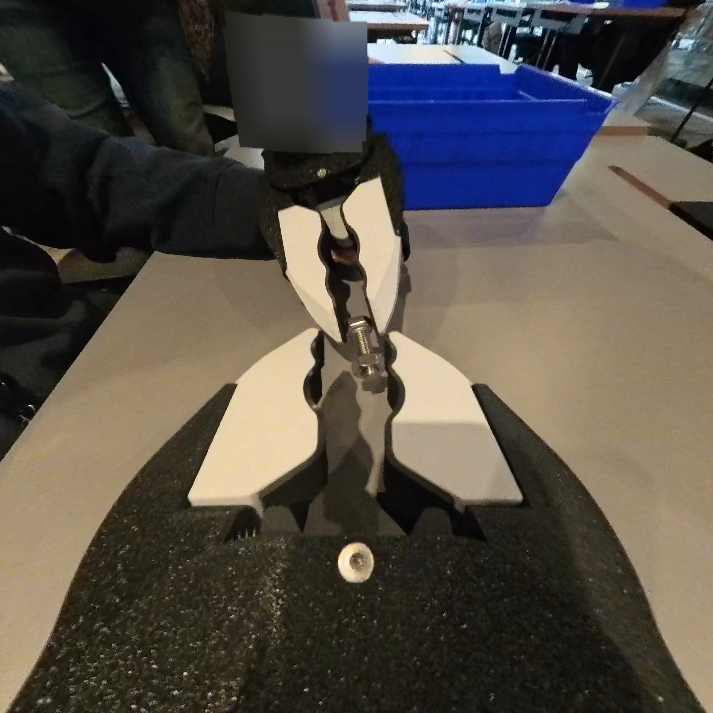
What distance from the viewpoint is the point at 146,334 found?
22.4cm

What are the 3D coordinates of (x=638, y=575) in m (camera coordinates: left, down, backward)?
(-0.128, 0.099, -0.135)

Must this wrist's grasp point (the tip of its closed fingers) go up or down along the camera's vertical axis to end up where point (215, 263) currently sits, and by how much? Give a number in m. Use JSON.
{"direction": "up", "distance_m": 0.078}

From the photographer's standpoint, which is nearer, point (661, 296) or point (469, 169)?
point (661, 296)

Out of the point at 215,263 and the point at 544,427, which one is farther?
the point at 215,263

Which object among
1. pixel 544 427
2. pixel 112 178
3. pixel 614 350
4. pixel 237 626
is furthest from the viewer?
pixel 112 178

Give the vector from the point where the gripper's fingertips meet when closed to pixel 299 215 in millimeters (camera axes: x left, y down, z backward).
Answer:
(35, -77, -43)

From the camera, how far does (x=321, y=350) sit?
12.3cm

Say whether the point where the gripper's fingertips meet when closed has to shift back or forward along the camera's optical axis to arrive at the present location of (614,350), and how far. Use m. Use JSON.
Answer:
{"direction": "forward", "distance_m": 0.078}

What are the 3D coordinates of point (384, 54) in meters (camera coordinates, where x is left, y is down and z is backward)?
(-0.109, -1.171, -1.158)

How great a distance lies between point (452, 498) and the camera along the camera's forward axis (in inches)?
2.43

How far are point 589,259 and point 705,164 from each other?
0.409m

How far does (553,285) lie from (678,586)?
21.7 centimetres

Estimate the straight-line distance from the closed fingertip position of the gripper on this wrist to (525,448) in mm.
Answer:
88

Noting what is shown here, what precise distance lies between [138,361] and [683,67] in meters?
6.001

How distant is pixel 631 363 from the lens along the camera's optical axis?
21.3cm

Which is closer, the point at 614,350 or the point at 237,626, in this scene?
the point at 237,626

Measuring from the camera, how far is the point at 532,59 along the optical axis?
10.316ft

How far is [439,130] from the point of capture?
0.935 ft

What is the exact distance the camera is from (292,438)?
75 millimetres

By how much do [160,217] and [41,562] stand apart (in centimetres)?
25.8

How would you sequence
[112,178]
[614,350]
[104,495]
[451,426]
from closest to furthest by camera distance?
[451,426] < [104,495] < [614,350] < [112,178]

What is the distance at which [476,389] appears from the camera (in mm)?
91

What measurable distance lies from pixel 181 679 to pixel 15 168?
35.1 cm

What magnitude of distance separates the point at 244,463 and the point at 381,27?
3004mm

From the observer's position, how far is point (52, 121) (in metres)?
0.238

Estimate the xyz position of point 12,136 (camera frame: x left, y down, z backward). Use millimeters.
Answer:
(251, -160, -218)
